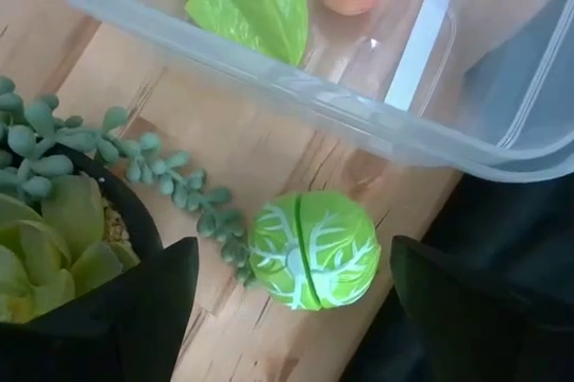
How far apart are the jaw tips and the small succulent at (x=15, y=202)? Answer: 0.086 m
